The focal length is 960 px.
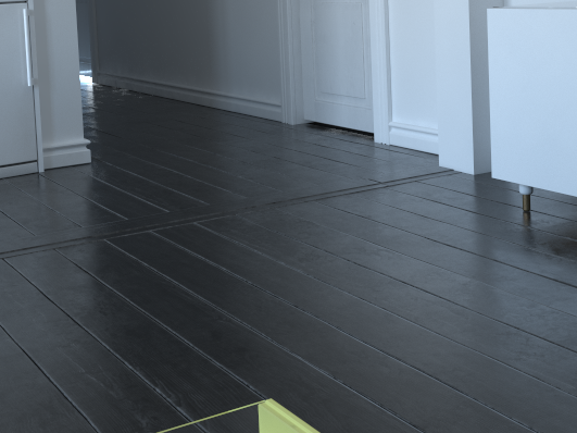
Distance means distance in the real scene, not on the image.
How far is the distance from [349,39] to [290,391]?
3.30m

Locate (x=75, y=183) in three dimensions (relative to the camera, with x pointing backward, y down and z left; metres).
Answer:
(-4.29, -0.15, 0.95)

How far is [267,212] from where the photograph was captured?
364cm

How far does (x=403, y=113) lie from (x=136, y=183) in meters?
1.40

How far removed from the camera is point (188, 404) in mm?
2096

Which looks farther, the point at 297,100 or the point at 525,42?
the point at 297,100

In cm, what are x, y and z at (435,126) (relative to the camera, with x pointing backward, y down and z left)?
(-459, -43, -70)

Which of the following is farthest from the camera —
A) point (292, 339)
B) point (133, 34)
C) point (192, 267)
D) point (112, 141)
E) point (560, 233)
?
point (133, 34)

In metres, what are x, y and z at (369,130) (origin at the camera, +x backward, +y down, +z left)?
(-5.13, -0.46, -0.44)

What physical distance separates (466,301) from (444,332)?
23cm

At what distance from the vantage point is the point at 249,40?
19.6ft

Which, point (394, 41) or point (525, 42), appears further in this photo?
point (394, 41)

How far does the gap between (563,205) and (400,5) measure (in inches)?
59.5

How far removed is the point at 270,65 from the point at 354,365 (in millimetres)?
3764

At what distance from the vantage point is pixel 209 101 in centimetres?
653

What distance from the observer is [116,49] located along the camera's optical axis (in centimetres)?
791

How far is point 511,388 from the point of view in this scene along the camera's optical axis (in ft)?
6.92

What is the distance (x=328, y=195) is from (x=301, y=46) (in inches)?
75.7

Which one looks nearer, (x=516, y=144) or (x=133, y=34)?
(x=516, y=144)

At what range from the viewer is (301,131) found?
5.42 meters

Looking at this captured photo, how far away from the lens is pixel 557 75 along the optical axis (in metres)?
3.14

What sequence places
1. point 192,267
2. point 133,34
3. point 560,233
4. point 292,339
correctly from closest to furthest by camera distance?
point 292,339, point 192,267, point 560,233, point 133,34

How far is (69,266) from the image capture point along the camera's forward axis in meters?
3.08
